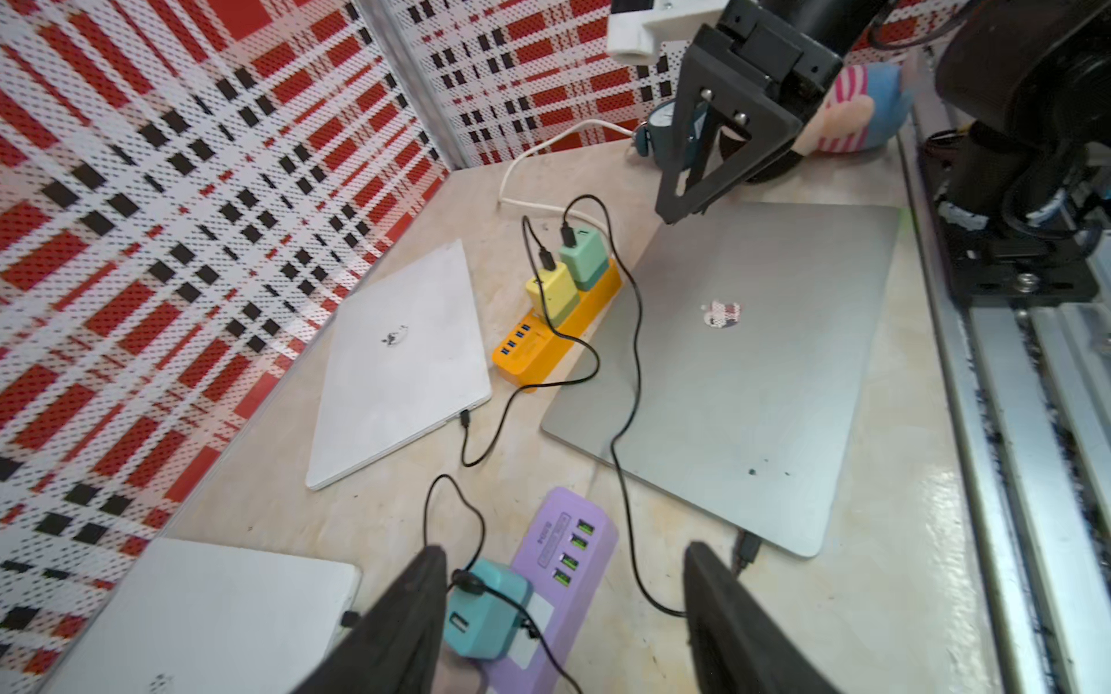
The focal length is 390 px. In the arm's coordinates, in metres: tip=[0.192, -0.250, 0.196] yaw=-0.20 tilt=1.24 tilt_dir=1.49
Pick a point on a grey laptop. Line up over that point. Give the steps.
Grey laptop: at (761, 280)
Going straight down, the gripper lands at: (674, 657)
Offset right in the image: about 0.129 m
Offset up in the image: about 0.245 m
Image right, in the arm's axes = (cos(yaw), sin(yaw)) = (cos(-0.20), sin(-0.20)) = (0.980, -0.199)
Image up, in the arm's axes = (-sin(yaw), cos(yaw)) = (0.199, 0.980)
Move = offset right * image right + offset up * image up = 0.129 * (0.980, -0.199) + 0.245 * (0.199, 0.980) = (0.175, 0.214) m
New position = tip + move = (0.192, -0.250) + (0.175, 0.214) = (0.367, -0.036) m
Length of the move = sqrt(0.175^2 + 0.214^2) = 0.276 m
Lined up already (within 0.02 m)? 0.276 >= 0.02, so no
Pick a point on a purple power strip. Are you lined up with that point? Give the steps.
Purple power strip: at (553, 550)
Going straight down, the gripper lands at: (674, 657)
Offset right in the image: about -0.063 m
Offset up in the image: about 0.051 m
Image right, in the arm's axes = (cos(yaw), sin(yaw)) = (cos(-0.20), sin(-0.20)) = (0.980, -0.199)
Image up, in the arm's axes = (-sin(yaw), cos(yaw)) = (0.199, 0.980)
Move = offset right * image right + offset up * image up = -0.063 * (0.980, -0.199) + 0.051 * (0.199, 0.980) = (-0.052, 0.063) m
New position = tip + move = (0.192, -0.250) + (-0.052, 0.063) = (0.140, -0.187) m
Length of the move = sqrt((-0.052)^2 + 0.063^2) = 0.082 m
Lined up (within 0.02 m)? 0.082 >= 0.02, so no
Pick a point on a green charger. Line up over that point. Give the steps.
Green charger: at (584, 254)
Going straight down, the gripper lands at: (674, 657)
Offset right in the image: about -0.017 m
Offset up in the image: about 0.280 m
Image right, in the arm's axes = (cos(yaw), sin(yaw)) = (cos(-0.20), sin(-0.20)) = (0.980, -0.199)
Image up, in the arm's axes = (-sin(yaw), cos(yaw)) = (0.199, 0.980)
Move = offset right * image right + offset up * image up = -0.017 * (0.980, -0.199) + 0.280 * (0.199, 0.980) = (0.039, 0.278) m
New position = tip + move = (0.192, -0.250) + (0.039, 0.278) = (0.231, 0.028) m
Length of the move = sqrt(0.039^2 + 0.278^2) = 0.281 m
Lined up already (within 0.02 m)? 0.281 >= 0.02, so no
